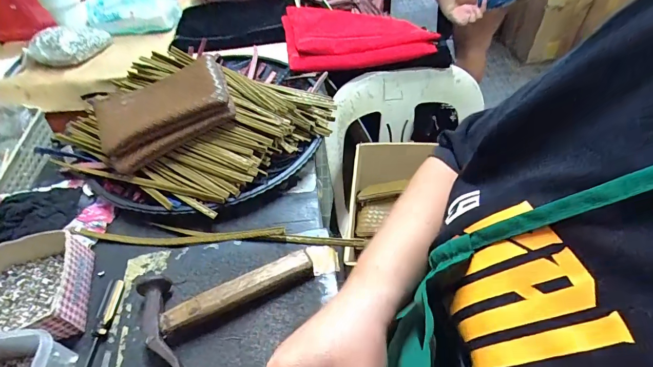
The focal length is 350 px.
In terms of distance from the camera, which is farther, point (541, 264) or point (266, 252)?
point (266, 252)

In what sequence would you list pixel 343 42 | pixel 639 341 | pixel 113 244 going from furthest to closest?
pixel 343 42
pixel 113 244
pixel 639 341

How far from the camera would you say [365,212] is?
2.573 feet

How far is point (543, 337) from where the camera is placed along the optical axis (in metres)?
0.17

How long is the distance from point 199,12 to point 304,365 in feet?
3.32

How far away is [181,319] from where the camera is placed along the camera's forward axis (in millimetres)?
382

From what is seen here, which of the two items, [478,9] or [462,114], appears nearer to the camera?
[462,114]

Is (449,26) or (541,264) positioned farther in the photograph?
(449,26)

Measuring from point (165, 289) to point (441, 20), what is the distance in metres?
1.16

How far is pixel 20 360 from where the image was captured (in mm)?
400

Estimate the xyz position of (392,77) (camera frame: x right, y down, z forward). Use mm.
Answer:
(151, -242, 784)

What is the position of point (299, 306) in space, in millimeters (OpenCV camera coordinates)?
(-32, 147, 414)

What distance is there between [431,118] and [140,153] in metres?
0.65

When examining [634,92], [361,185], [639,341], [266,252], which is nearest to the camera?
[639,341]

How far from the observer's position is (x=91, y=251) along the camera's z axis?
0.50 m

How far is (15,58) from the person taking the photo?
2.811 ft

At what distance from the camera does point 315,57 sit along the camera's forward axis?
735 mm

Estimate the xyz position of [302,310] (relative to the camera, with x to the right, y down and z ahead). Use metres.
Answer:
(-0.029, 0.151, 0.410)

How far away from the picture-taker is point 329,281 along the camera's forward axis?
1.413 feet

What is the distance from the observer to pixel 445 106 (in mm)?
876

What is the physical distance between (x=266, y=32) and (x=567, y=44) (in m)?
1.88

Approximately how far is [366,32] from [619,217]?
73.3 cm

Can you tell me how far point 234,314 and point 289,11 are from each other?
73.6cm
